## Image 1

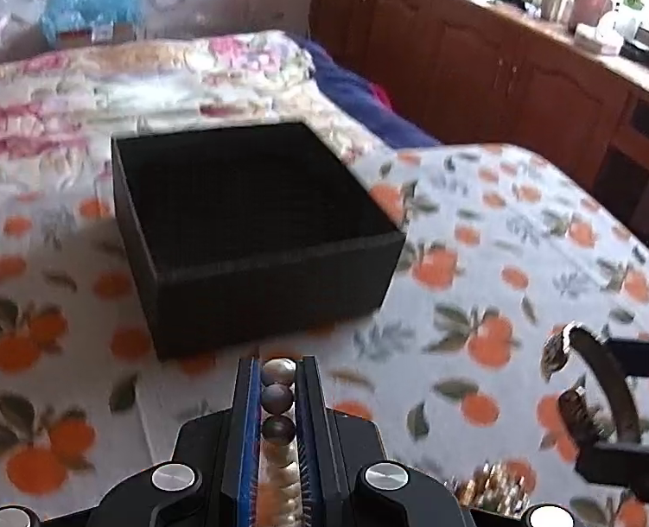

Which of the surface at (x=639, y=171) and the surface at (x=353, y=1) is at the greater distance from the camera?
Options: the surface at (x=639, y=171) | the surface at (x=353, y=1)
the surface at (x=353, y=1)
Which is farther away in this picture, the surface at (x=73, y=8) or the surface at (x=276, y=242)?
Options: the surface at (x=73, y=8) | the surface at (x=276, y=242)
the surface at (x=73, y=8)
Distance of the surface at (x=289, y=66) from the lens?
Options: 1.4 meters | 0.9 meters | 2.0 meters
1.4 meters
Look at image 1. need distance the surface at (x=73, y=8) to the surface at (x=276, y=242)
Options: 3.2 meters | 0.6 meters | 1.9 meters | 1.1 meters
1.9 meters
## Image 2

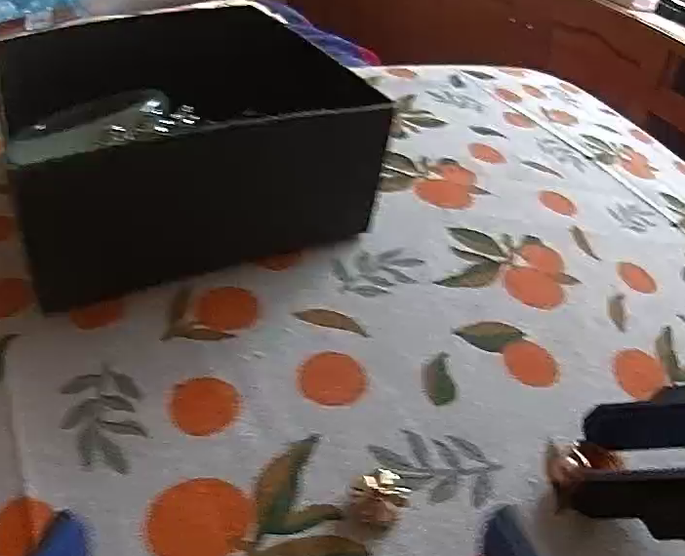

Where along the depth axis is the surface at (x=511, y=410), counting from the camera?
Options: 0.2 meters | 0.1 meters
0.2 meters
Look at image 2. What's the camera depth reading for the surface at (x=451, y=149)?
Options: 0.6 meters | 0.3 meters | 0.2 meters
0.3 meters
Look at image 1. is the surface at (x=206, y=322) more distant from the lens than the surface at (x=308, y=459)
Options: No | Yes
Yes
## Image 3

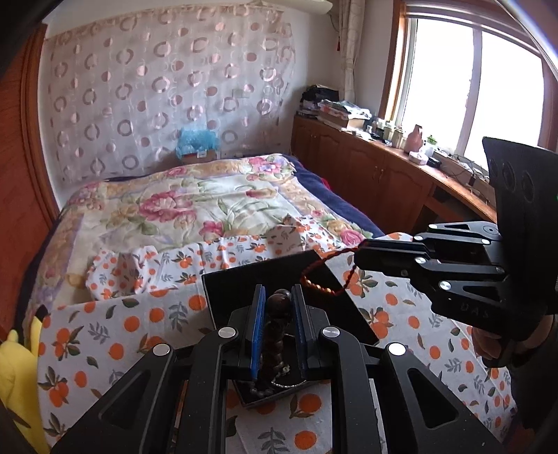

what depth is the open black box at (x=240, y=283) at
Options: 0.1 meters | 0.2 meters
0.2 meters
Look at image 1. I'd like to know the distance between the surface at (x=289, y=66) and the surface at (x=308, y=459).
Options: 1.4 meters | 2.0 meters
1.4 meters
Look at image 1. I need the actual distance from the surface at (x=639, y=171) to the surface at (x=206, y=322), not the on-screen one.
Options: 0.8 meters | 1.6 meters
1.6 meters
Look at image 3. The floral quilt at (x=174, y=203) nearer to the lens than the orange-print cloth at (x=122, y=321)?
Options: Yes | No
No
